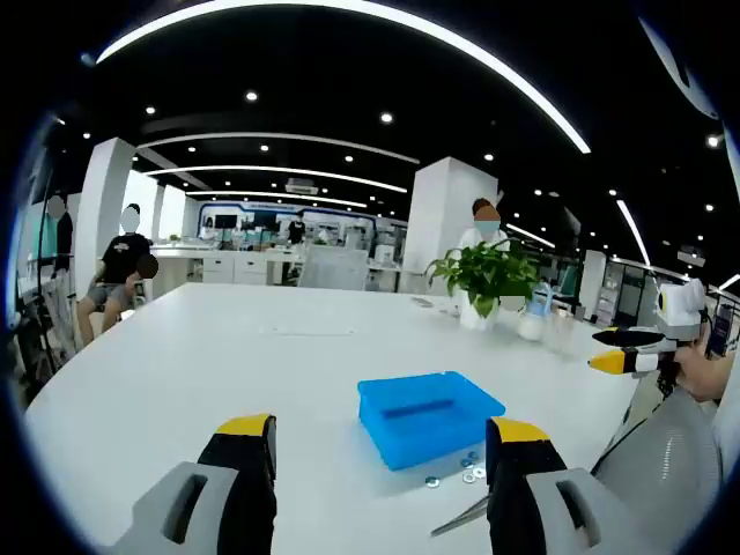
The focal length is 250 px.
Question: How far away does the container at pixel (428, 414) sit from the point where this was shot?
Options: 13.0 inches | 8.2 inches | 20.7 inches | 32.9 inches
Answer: 13.0 inches

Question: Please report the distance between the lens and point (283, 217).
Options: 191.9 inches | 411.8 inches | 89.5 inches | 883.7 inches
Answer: 191.9 inches

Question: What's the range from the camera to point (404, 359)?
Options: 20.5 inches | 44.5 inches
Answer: 20.5 inches

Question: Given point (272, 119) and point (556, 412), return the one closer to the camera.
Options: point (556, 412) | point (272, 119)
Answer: point (556, 412)

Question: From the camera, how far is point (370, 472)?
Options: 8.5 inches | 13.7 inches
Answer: 8.5 inches

